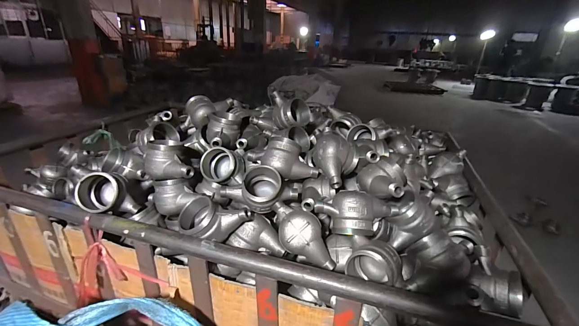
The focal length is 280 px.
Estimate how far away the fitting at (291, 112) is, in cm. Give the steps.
Edge pixels: (272, 111), (310, 111)
True span ≈ 10.4 cm
Span in pixels = 310 - 272 = 38 px
Distance from the camera = focal length * true span / span in pixels = 280 * 10.4 / 38 = 76.6 cm
